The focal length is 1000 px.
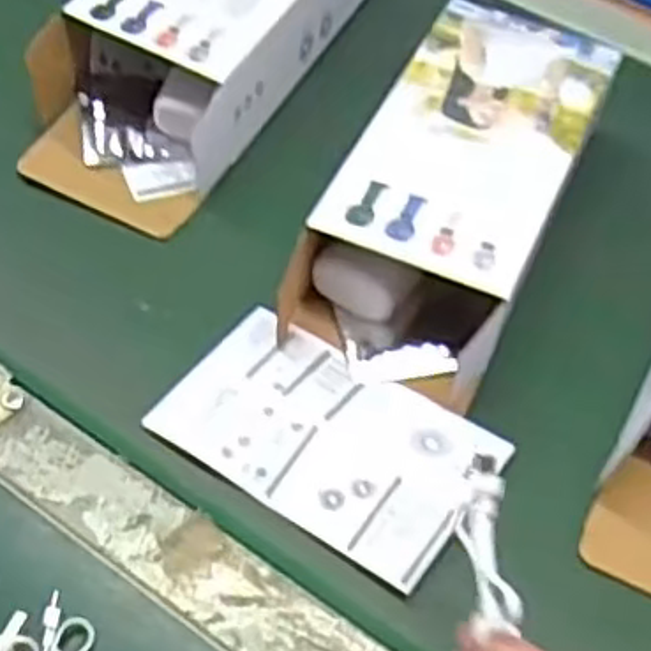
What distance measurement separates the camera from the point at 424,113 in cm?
51.0

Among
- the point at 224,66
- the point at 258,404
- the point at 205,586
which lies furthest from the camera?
the point at 224,66

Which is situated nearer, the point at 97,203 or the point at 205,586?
the point at 205,586

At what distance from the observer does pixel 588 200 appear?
563 mm

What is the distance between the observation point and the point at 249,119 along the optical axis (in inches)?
21.74

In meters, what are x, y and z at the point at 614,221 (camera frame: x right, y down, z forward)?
(0.154, -0.054, 0.558)

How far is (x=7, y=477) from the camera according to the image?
41.5 cm

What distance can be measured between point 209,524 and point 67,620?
69mm

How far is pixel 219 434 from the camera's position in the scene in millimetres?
435

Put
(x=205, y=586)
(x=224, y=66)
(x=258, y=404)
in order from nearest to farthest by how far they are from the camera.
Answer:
(x=205, y=586) → (x=258, y=404) → (x=224, y=66)

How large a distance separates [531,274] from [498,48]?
0.12 m

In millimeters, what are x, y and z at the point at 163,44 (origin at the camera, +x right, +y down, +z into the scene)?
(-83, -141, 529)

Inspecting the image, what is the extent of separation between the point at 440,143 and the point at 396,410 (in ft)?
0.44

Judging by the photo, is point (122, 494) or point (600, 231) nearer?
point (122, 494)

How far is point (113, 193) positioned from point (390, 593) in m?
0.26

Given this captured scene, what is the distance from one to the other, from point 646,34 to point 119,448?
416 millimetres

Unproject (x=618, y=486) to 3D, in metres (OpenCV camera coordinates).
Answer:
(0.127, 0.070, 0.438)

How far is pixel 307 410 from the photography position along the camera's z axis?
44.6 cm

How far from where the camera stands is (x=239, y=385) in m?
0.46

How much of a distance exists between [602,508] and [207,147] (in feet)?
0.86

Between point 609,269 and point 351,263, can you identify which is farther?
point 609,269

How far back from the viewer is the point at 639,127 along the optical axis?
1.945 ft

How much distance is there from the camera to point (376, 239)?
457mm
